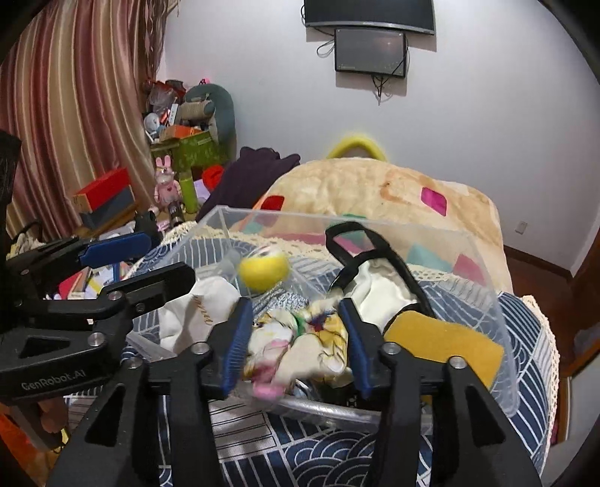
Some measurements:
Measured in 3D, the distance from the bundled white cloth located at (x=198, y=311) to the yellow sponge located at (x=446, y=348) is 0.131 m.
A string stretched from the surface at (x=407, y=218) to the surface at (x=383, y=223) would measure 0.352 m.
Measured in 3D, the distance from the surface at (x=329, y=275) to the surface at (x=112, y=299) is 0.204 m.
